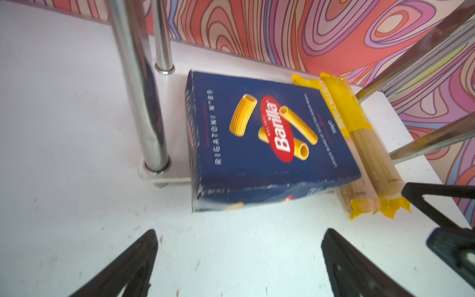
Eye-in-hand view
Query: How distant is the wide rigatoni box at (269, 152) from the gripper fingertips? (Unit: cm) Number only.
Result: 10.2
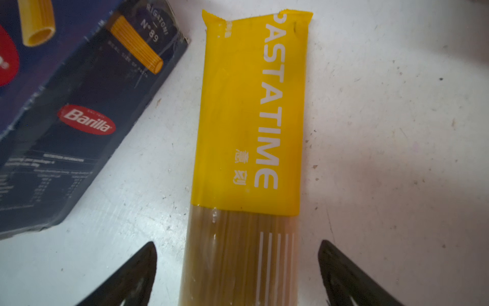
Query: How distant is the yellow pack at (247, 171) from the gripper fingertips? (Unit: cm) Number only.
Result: 4.5
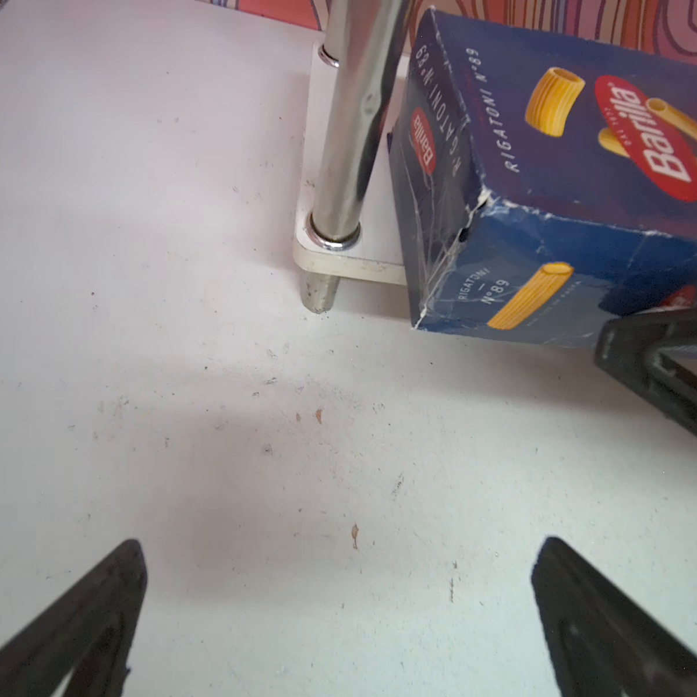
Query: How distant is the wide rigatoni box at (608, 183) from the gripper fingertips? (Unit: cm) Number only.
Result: 16.4
